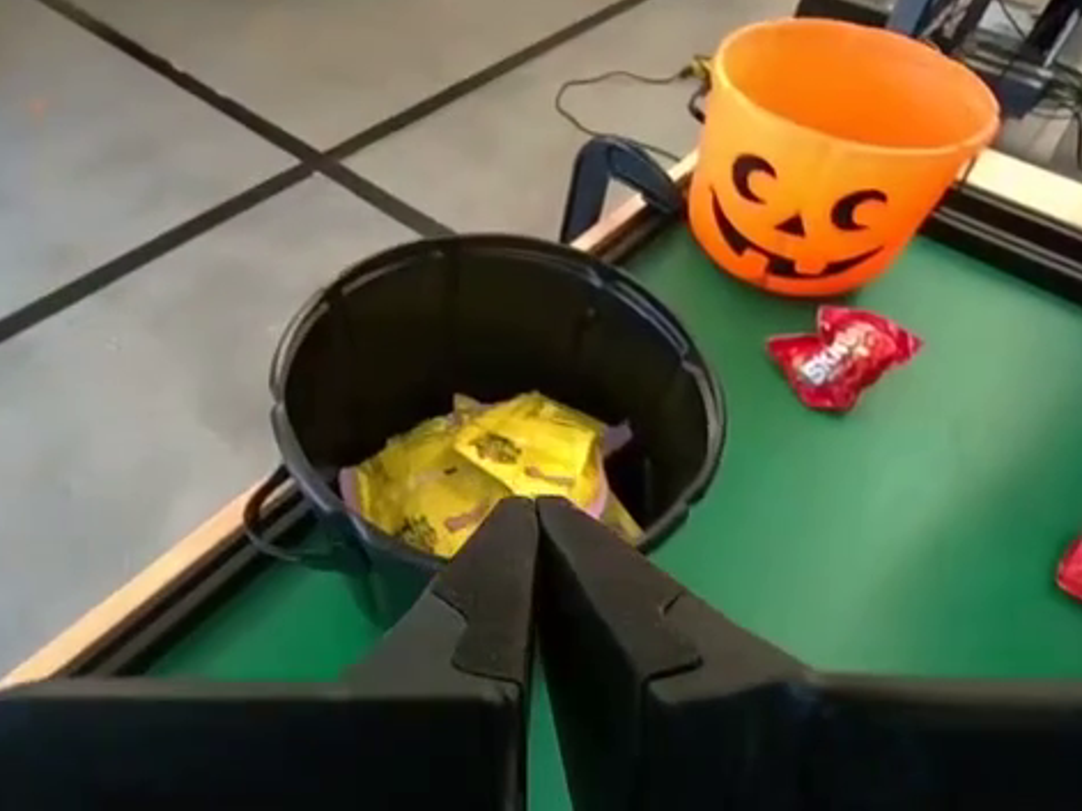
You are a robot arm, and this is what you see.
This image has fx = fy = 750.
- If this image were split down the middle into two tiles, which tile would lack the glossy red candy packet near column 841, row 359, right or left? Return JSON.
- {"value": "left"}
- If arms enter from the left and right edges of the photo and the nearer arm always does the grasp, should the right arm take the glossy red candy packet near column 841, row 359? Return JSON.
- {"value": "yes"}
